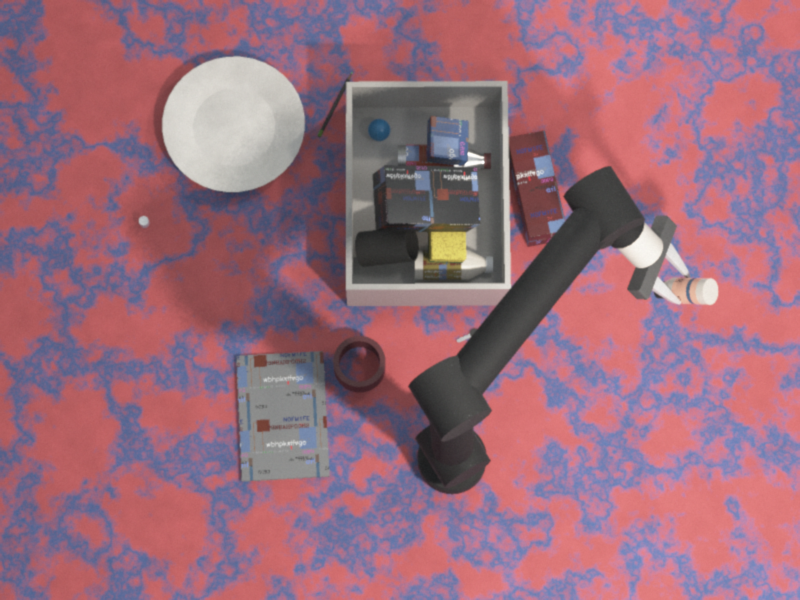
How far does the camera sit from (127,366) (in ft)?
15.794

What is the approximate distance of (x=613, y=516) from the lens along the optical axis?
4.743 metres

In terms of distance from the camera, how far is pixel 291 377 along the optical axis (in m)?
4.799

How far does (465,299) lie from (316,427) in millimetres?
363

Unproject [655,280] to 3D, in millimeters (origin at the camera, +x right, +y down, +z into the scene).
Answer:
(436, -33, 4432)

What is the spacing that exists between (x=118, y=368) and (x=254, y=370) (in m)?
0.253

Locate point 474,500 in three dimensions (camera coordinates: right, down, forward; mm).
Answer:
(136, 367, 4750)

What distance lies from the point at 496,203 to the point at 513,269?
13.2 centimetres

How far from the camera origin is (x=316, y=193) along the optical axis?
489.9cm

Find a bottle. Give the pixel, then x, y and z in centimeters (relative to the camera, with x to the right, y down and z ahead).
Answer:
(451, 269), at (9.5, -5.6, 480.7)

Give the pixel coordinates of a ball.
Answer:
(379,130)

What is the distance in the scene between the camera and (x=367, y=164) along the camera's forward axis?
4.911m

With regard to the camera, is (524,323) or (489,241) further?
(489,241)

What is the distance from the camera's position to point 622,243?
436.1 centimetres

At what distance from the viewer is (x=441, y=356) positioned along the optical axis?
15.811ft

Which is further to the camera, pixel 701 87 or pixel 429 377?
pixel 701 87

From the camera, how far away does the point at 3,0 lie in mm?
4998

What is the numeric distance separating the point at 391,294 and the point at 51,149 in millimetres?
719
